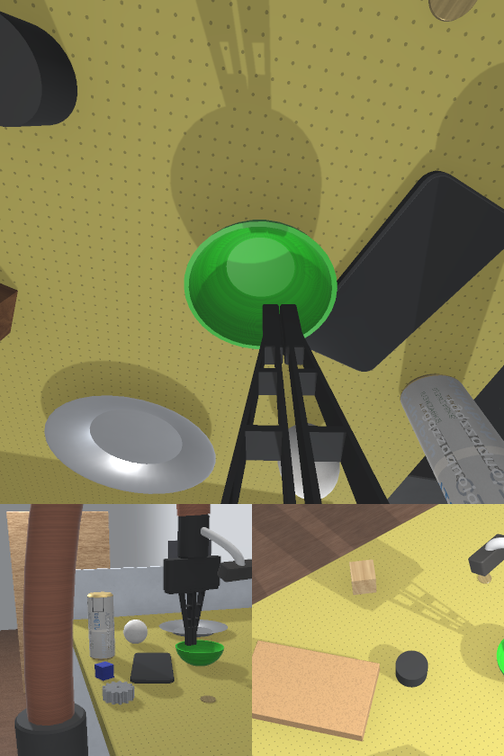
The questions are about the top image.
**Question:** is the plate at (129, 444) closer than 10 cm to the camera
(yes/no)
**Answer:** no

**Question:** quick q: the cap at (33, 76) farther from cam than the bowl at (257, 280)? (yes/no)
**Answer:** no

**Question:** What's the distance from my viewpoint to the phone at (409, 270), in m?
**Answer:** ~0.184 m

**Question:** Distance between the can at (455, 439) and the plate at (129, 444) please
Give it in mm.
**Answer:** ~309 mm

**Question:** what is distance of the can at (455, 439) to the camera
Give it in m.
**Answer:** ~0.190 m

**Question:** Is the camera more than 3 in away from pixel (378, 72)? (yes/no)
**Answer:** yes

